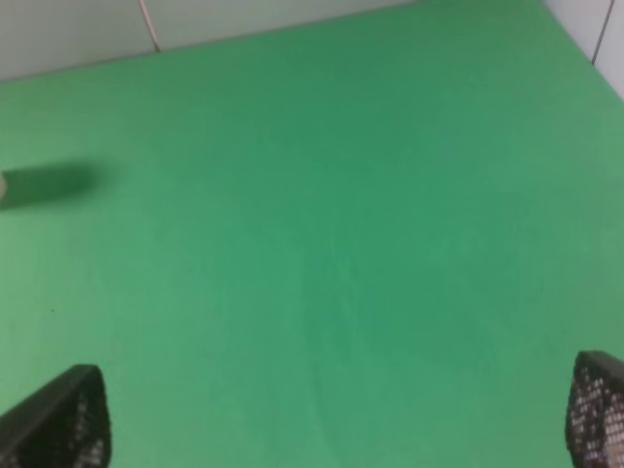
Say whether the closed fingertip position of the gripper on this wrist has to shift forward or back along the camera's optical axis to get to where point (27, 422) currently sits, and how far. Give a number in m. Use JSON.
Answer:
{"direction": "back", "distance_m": 0.027}

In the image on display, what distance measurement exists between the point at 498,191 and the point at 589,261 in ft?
0.293

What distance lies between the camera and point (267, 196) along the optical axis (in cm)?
50.2

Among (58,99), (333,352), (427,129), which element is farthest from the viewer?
(58,99)

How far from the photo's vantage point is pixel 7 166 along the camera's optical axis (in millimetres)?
552

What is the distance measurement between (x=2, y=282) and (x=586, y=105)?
51.6cm

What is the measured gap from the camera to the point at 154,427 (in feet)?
1.243

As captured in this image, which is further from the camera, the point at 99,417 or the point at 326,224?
the point at 326,224

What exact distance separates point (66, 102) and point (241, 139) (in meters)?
0.197

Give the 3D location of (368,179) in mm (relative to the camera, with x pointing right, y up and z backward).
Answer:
(46, 47, -505)

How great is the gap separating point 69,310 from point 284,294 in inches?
6.26

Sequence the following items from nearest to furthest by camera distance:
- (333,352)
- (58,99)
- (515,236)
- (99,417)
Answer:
(99,417) < (333,352) < (515,236) < (58,99)

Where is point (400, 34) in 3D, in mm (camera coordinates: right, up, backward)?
(92, 215, -640)

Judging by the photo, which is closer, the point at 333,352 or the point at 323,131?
the point at 333,352

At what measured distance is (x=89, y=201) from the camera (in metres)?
0.515

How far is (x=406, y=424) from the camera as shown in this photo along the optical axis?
36.8 cm

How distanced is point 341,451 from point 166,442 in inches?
4.30

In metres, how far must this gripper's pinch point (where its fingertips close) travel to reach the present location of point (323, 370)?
0.282

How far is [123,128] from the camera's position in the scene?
57.5 centimetres

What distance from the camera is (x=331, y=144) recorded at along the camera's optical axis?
538 millimetres

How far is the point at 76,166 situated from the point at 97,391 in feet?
1.545

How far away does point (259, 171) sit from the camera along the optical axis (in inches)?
20.60

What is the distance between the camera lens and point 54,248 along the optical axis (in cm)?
48.3

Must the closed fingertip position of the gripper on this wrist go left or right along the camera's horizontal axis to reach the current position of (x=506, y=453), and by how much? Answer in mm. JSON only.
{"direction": "right", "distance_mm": 110}

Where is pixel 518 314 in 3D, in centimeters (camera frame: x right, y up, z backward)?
(14.0, -5.5, -41.0)

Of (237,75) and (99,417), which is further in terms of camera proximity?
(237,75)

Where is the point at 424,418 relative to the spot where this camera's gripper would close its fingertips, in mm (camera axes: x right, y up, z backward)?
(66, -84, -249)
